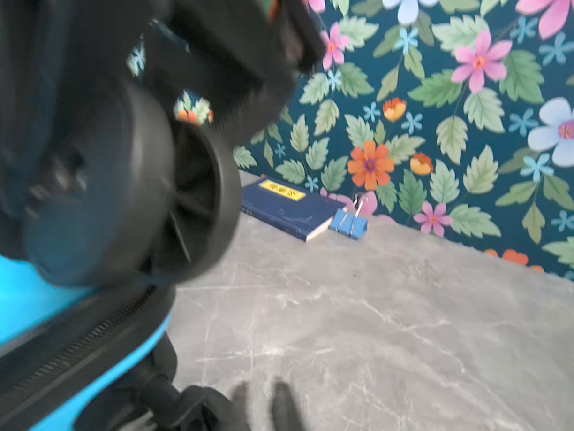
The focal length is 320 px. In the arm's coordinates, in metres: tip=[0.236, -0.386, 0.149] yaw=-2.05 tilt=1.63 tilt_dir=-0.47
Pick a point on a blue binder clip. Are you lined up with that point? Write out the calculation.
Blue binder clip: at (348, 224)
Where the gripper would land, going straight down: below the picture
Offset right in the picture: about 0.146 m
Offset up in the picture: about 0.397 m
Picture right, in the arm's axes = (cos(yaw), sin(yaw)) = (cos(-2.05), sin(-2.05)) = (-0.461, -0.887)
Picture up, in the arm's axes = (-sin(yaw), cos(yaw)) = (0.887, -0.461)
Move = offset right * picture right + offset up * picture up = 0.146 * (-0.461, -0.887) + 0.397 * (0.887, -0.461) = (0.285, -0.313) m
Goal = tip + move = (0.236, -0.386) + (0.285, -0.313) = (0.521, -0.699) m
Distance to move = sqrt(0.285^2 + (-0.313)^2) = 0.423 m
Lined up (within 0.02 m)? 0.423 >= 0.02, so no
